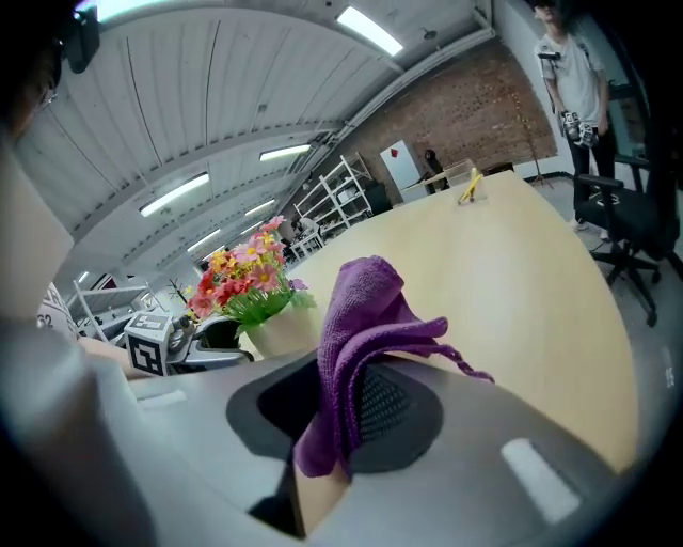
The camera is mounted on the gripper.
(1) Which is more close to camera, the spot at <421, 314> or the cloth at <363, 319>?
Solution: cloth at <363, 319>
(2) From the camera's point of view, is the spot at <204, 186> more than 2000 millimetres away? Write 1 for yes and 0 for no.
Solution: 1
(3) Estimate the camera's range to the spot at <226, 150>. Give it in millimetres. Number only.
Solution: 1901
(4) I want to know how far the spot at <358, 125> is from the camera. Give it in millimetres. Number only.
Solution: 3130
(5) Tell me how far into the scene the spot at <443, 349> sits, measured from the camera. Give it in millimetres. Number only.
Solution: 92
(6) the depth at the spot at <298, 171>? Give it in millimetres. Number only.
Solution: 4399
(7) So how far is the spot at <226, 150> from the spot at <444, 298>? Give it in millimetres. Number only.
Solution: 3192
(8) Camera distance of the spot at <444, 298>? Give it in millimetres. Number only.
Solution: 185
